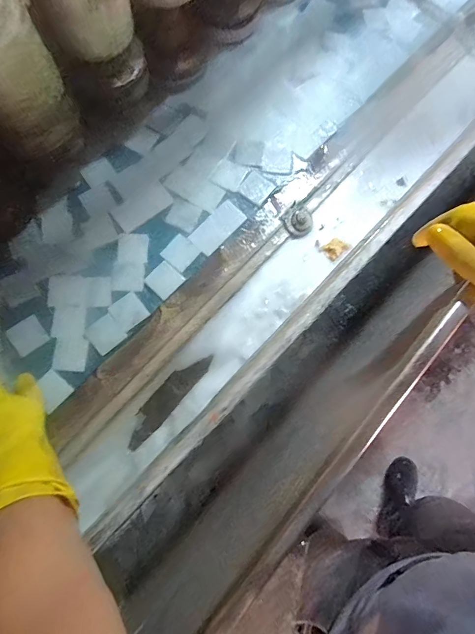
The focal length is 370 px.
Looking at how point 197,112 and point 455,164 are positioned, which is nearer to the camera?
point 455,164

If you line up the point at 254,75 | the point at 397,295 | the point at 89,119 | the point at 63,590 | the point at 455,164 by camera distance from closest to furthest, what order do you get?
the point at 63,590
the point at 455,164
the point at 89,119
the point at 254,75
the point at 397,295

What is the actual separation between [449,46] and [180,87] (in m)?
0.471

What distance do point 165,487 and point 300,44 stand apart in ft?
2.815

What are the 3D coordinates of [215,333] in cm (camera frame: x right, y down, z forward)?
(-3.4, 2.6, 57.7)

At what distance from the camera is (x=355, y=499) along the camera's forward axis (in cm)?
111.0

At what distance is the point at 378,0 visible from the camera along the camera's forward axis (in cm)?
65.8

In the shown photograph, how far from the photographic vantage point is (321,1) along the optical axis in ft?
2.123

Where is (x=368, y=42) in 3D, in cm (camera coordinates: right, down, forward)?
(22.5, -47.0, 64.2)

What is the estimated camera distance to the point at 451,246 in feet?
1.115

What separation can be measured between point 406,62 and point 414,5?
114mm

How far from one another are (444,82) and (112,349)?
2.364 ft

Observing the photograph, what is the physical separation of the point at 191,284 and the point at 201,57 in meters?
0.372

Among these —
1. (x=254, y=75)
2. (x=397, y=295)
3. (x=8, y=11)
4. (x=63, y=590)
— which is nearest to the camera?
(x=63, y=590)

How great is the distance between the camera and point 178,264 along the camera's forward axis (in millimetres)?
573

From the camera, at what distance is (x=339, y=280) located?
1.526 ft

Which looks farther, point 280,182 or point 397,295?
point 397,295

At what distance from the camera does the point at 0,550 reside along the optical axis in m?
0.304

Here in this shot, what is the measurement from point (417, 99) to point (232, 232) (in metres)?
0.414

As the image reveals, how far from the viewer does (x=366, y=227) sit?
0.602 m

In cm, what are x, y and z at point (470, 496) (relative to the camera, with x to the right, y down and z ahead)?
(69.5, 53.5, 111.5)

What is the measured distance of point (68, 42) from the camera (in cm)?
44.9

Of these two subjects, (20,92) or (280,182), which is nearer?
(20,92)
